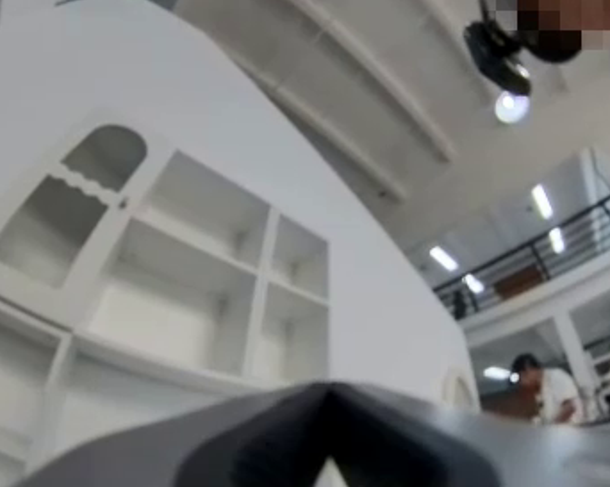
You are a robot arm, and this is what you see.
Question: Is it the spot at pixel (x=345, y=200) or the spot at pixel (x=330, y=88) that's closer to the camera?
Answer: the spot at pixel (x=345, y=200)

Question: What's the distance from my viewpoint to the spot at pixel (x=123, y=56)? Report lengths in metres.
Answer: ~1.17 m

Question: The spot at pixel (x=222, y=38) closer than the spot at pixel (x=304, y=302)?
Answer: no

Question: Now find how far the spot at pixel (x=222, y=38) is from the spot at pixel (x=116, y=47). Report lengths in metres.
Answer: ~3.74 m

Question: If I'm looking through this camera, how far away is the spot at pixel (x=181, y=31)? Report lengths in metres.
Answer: ~1.71 m

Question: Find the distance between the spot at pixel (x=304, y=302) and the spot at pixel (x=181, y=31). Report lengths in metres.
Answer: ~2.26 m

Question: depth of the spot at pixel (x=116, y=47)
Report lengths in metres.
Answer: ~1.16 m

